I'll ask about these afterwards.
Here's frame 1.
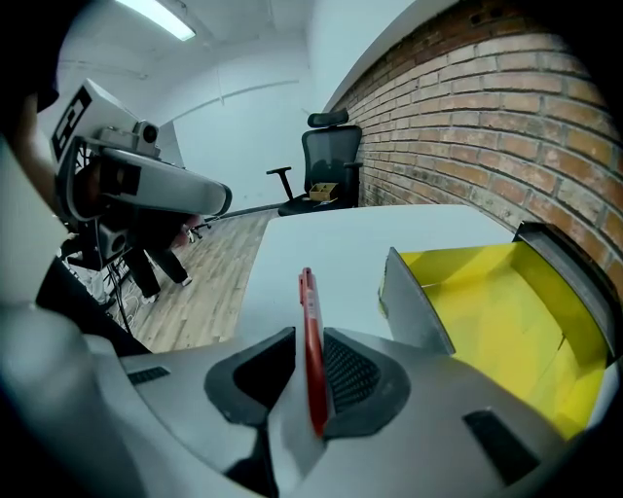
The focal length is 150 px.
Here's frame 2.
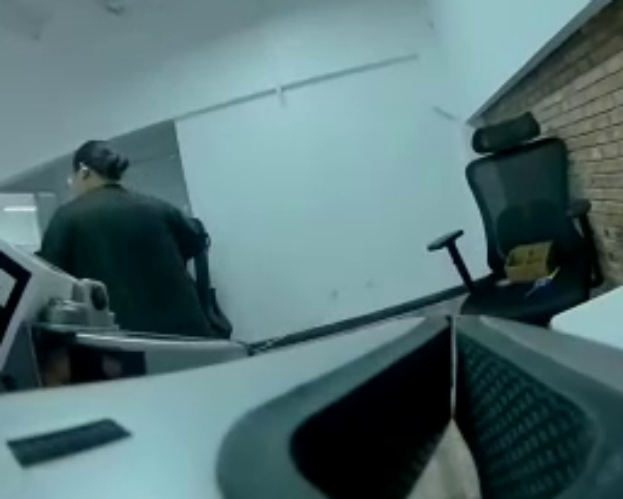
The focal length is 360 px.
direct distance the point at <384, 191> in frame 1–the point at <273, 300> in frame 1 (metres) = 0.98
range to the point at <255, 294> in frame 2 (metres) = 3.27
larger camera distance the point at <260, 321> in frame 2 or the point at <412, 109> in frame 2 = point at <260, 321> in frame 2
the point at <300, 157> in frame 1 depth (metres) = 2.15
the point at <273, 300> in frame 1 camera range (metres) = 0.15
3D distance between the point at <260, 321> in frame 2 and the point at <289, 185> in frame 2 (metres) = 1.14
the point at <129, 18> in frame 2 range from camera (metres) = 3.11
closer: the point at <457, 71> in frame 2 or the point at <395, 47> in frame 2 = point at <457, 71> in frame 2
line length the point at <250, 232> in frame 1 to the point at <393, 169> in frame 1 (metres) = 1.83
